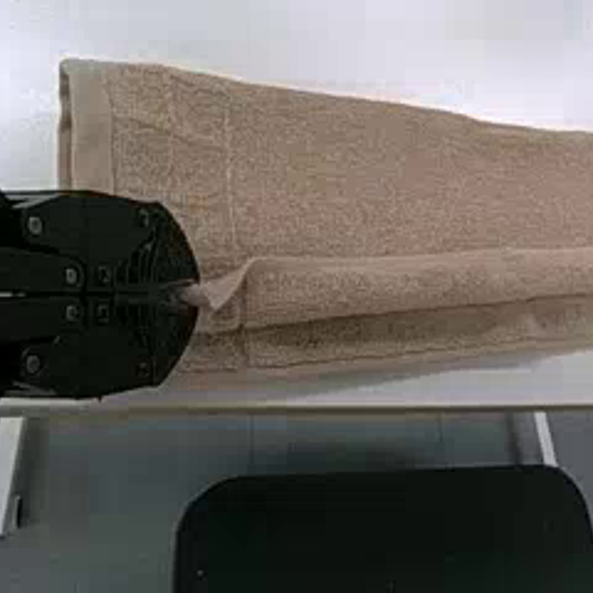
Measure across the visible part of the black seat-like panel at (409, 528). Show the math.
True size: about 57.4 cm
Edges: (179, 528), (591, 528)
Apparent size = 591 - 179 = 412 px
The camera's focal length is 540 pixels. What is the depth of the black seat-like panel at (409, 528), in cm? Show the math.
Depth = focal length * true size / apparent size = 540 * 57.4 / 412 = 75.2 cm
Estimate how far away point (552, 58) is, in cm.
43.5
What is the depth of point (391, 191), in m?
0.302
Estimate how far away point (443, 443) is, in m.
1.130
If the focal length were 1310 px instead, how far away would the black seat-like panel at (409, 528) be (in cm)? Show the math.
Depth = focal length * true size / apparent size = 1310 * 57.4 / 412 = 182.5 cm
